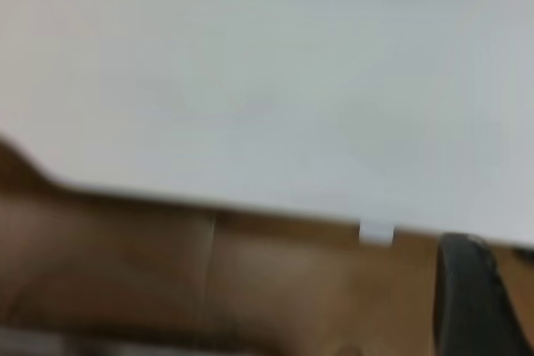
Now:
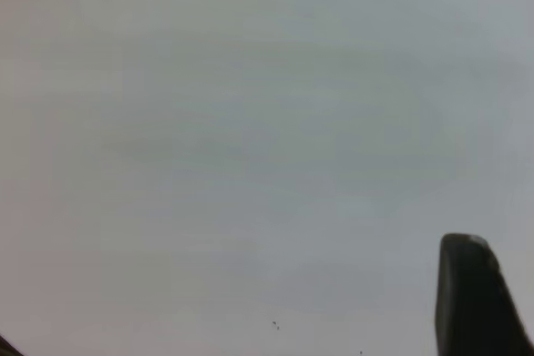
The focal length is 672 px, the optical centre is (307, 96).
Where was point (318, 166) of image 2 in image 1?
[357, 2]
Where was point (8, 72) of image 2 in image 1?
out of view
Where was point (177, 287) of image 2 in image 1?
[202, 120]
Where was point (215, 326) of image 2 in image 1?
[240, 162]
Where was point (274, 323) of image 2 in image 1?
[300, 163]
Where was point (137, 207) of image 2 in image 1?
[160, 34]
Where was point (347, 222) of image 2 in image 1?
[384, 65]
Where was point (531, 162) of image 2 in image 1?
out of view
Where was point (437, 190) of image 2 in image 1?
[486, 36]
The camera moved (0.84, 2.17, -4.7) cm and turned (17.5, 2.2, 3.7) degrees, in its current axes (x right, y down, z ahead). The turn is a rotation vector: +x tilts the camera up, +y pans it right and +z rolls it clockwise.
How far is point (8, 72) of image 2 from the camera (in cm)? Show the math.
Match in image 1: out of view, so can't triangulate
Depth ≈ 52.5 cm
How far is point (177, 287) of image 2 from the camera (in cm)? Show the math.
Match in image 1: (202, 120)
Lens distortion: small
With the camera's turn undone = (202, 120) rotated by (-17.5, -2.2, -3.7) degrees = (177, 344)
Disparity in y = 344 - 287 = 57 px
Pixels from centre = 344 - 96 = 248 px
Depth = (focal length × move down - pixels from centre × move ahead) / disparity = (672 × 2.17 - 248 × (-4.7)) / 57 = (1458.24 - (-1165.6)) / 57 = 2623.84 / 57 = 46.0 cm
